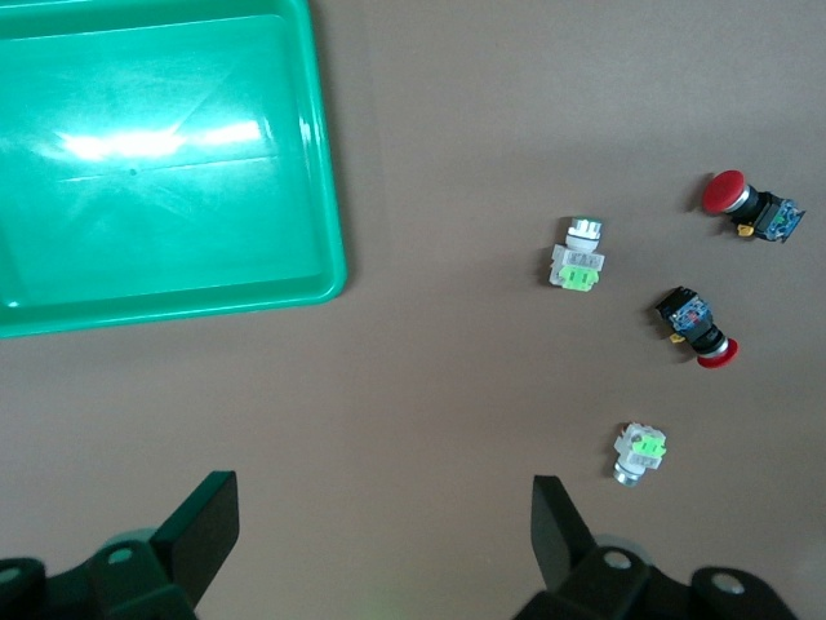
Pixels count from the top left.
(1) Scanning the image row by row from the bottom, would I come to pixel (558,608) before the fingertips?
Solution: yes
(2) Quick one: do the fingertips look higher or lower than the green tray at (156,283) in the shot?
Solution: lower
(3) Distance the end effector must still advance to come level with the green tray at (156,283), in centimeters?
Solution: around 29.2cm
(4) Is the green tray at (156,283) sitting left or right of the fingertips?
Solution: left
